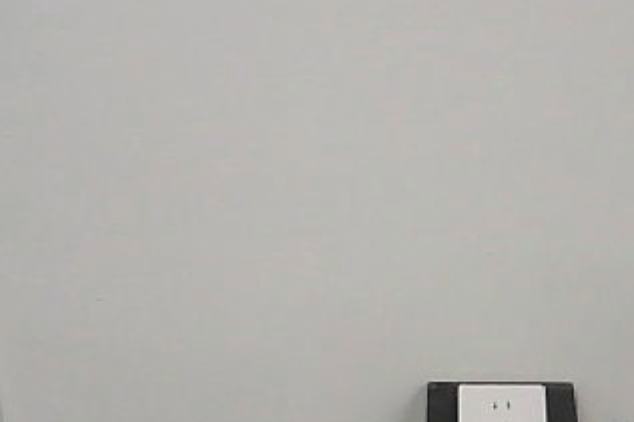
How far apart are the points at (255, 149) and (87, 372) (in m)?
0.29
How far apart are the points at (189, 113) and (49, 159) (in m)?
0.14
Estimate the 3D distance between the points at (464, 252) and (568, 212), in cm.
10.4
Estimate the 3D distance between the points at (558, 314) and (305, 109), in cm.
30.3
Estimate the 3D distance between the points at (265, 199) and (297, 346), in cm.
14.9
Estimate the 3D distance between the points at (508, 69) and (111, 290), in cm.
42.5
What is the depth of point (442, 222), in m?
0.92
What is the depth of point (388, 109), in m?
0.87
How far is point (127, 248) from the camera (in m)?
0.92
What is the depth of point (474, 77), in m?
0.86
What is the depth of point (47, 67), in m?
0.85
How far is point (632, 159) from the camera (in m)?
0.89
